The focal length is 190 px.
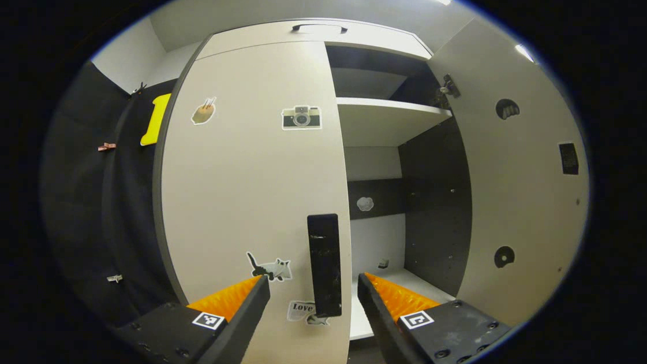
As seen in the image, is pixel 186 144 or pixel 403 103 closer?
pixel 186 144

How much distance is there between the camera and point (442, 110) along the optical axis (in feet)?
0.951

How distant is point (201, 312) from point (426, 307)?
129 mm

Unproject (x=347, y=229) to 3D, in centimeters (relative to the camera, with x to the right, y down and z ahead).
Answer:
(2.8, 6.2, 20.7)

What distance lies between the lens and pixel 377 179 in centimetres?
55.1

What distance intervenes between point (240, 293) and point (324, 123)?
220 millimetres

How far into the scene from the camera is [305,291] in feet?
0.629

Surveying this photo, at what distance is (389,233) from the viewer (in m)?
0.537

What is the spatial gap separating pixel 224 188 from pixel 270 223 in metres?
0.075

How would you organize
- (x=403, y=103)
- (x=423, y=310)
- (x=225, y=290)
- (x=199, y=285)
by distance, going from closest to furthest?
(x=423, y=310), (x=225, y=290), (x=199, y=285), (x=403, y=103)

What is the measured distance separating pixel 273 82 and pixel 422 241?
534 millimetres

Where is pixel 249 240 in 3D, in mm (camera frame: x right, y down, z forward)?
(-86, 78, 194)

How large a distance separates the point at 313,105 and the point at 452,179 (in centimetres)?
31.2

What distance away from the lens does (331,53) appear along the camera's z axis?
0.295 m

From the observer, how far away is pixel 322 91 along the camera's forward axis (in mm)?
230

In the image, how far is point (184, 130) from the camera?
0.659ft

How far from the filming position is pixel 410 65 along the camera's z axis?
314 mm

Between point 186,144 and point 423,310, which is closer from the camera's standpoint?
point 423,310

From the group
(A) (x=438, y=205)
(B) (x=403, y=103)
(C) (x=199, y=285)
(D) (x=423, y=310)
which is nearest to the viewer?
(D) (x=423, y=310)

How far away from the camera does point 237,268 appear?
0.187 meters

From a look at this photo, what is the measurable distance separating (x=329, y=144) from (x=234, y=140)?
4.75 inches

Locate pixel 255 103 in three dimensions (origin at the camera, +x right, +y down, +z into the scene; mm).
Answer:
(-89, -122, 218)

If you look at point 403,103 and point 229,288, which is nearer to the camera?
point 229,288
